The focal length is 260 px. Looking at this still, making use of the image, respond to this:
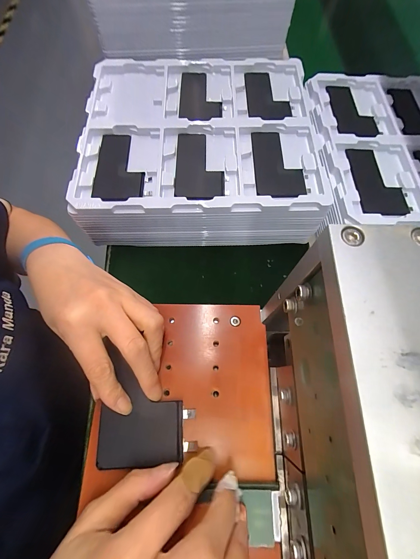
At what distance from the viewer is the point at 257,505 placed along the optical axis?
0.582ft

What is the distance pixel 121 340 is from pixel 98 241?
0.229 meters

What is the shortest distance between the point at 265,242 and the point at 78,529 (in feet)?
1.121

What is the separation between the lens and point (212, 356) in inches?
8.75

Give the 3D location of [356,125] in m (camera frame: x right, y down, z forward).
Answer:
(0.223, -0.234, 0.396)

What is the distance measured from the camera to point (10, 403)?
0.645 feet

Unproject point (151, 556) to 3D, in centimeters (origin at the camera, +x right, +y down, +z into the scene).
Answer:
(-3.0, 14.3, 13.4)

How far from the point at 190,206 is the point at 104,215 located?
10.6 centimetres

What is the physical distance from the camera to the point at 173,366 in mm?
219

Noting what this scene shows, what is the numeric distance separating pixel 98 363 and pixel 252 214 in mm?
231

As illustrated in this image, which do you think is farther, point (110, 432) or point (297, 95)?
point (297, 95)

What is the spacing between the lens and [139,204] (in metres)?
0.308

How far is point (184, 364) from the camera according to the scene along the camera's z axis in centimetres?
22.0

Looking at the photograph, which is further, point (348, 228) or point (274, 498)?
point (274, 498)

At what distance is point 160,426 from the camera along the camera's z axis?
0.653 ft

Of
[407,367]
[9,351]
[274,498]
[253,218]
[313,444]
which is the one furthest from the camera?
[253,218]

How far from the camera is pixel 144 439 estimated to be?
196 mm

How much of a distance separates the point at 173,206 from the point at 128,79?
0.899 feet

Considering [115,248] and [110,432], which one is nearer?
[110,432]

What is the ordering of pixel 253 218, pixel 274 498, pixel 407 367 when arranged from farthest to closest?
pixel 253 218 > pixel 274 498 > pixel 407 367

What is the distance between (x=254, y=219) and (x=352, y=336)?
248 mm

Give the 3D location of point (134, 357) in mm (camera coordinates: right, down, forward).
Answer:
(-54, 56, 186)

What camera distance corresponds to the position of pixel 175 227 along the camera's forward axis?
341mm
